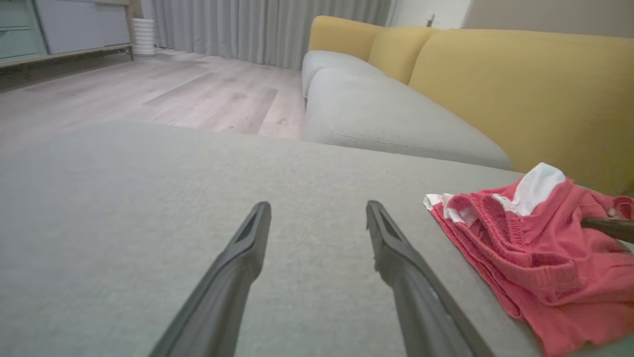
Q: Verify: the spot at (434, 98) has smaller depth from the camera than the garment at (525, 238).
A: No
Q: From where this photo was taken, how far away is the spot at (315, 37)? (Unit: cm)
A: 252.4 centimetres.
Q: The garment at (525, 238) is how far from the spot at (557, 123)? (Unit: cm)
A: 62.6 centimetres or so.
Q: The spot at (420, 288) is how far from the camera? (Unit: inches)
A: 2.7 inches from the camera.
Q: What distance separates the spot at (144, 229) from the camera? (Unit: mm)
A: I'd estimate 198 millimetres.
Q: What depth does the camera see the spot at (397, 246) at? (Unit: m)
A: The depth is 0.081 metres.
